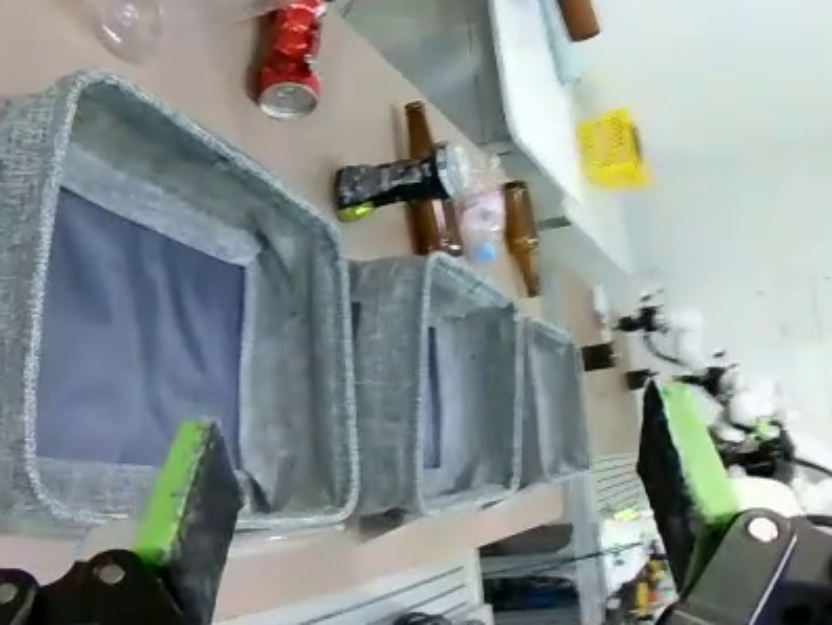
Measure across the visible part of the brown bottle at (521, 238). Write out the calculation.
Real span ≈ 17.0 cm
Opposite edges: (518, 182), (524, 283)
Span in the image = sqrt((524 - 518)^2 + (283 - 182)^2) = 101 px
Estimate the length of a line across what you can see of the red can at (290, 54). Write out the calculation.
Real span ≈ 4.5 cm
Opposite edges: (264, 53), (314, 56)
Span in the image = sqrt((314 - 264)^2 + (56 - 53)^2) = 50 px
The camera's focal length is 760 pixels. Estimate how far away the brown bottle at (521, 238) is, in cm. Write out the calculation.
Distance = focal length * real span / span in the image = 760 * 17.0 / 101 = 127.9 cm
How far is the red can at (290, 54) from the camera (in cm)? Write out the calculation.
Distance = focal length * real span / span in the image = 760 * 4.5 / 50 = 68.4 cm
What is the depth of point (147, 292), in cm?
47.0
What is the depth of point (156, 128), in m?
0.421
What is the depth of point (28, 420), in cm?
28.5
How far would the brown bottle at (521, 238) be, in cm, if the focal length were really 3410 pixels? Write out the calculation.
Distance = focal length * real span / span in the image = 3410 * 17.0 / 101 = 574.0 cm
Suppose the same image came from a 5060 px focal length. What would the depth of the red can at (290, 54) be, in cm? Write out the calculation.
Distance = focal length * real span / span in the image = 5060 * 4.5 / 50 = 455.4 cm
